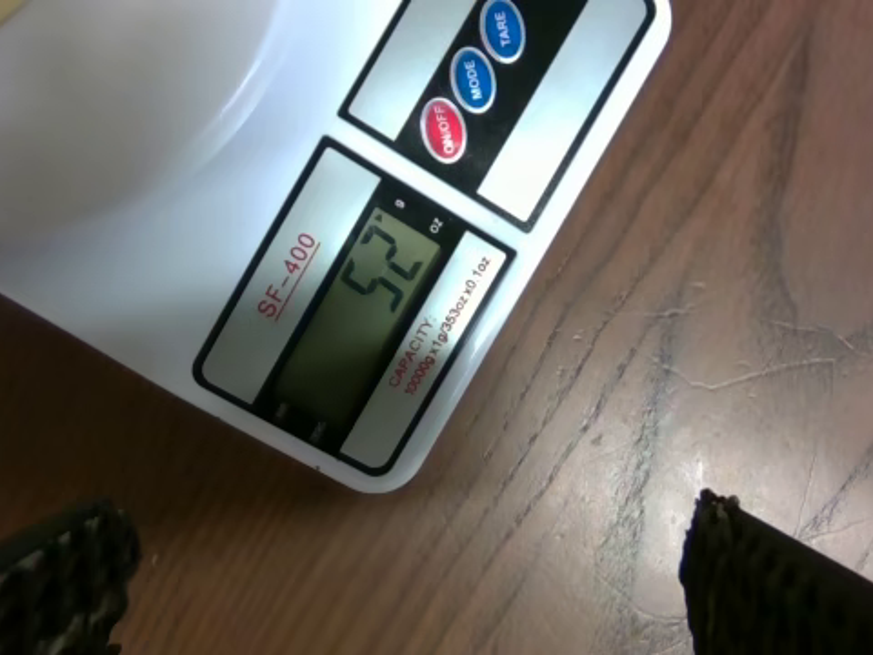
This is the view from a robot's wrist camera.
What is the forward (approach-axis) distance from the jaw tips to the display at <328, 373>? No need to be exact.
About 6 cm.
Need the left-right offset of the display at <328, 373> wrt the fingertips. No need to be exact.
Looks like 2 cm to the left.
